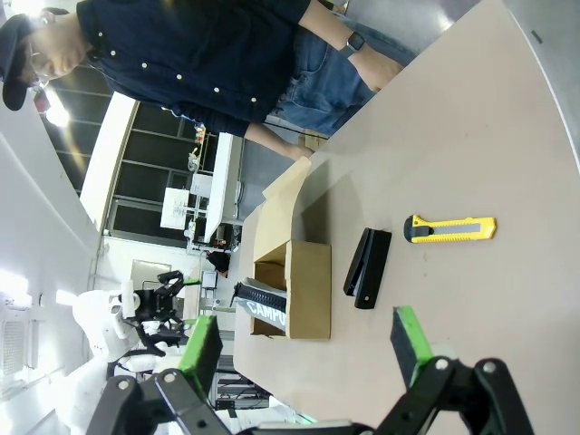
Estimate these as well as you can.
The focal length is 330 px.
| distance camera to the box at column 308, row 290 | 59.0 centimeters. |
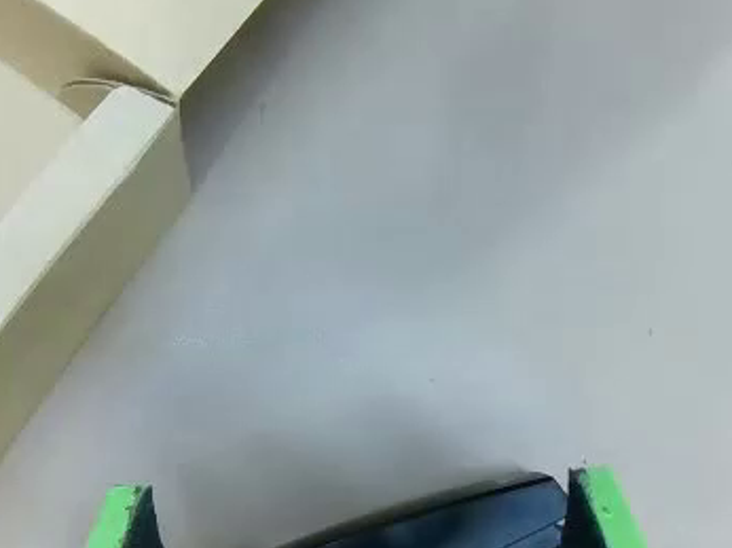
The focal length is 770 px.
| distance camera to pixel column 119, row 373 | 24.8 centimeters. |
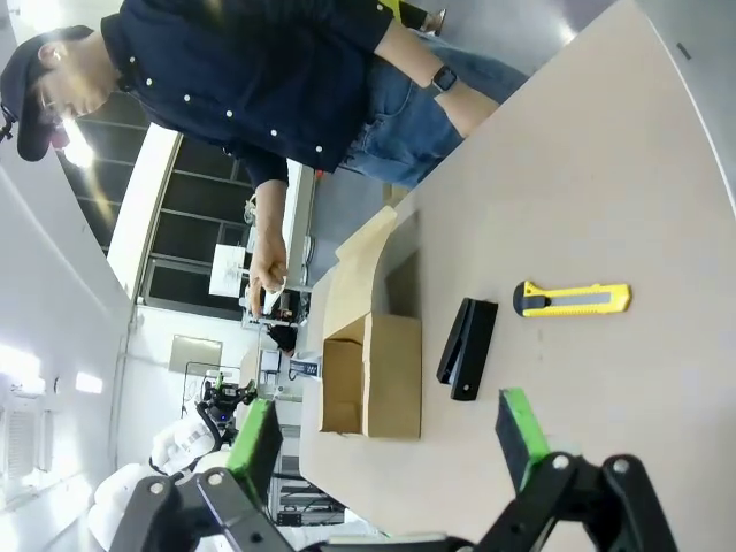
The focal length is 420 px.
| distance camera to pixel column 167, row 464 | 194.0 centimeters. |
